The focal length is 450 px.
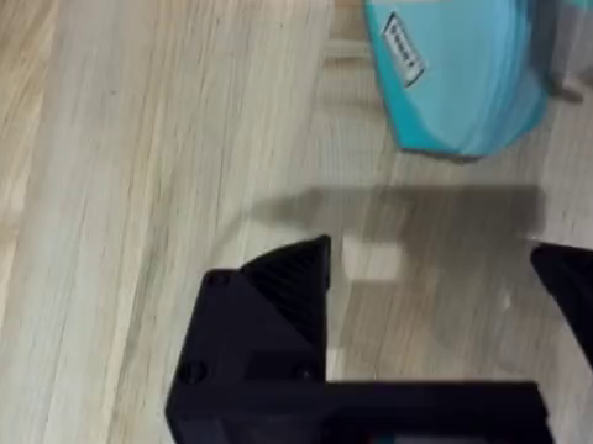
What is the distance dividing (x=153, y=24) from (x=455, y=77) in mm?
203

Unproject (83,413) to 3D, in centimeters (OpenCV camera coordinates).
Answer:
(-14.1, 12.8, 31.0)

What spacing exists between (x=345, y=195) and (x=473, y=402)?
0.182 m

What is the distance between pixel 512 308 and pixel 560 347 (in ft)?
0.111

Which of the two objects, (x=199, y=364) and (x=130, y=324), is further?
(x=130, y=324)

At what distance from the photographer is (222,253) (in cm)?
28.9

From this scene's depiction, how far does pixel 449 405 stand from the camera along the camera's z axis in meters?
0.099

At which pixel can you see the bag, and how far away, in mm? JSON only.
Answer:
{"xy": [457, 74], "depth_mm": 187}

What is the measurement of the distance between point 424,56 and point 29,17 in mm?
270

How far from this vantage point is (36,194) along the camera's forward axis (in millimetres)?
317

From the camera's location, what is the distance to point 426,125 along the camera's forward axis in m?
0.219

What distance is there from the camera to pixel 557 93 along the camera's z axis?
244 mm

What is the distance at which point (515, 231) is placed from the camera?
0.250 meters

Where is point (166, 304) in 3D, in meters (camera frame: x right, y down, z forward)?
(-0.083, 0.053, 0.297)

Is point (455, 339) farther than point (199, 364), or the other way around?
point (455, 339)

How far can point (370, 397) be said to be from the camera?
102mm

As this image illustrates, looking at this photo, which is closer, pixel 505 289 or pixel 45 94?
pixel 505 289

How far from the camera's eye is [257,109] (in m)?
0.283
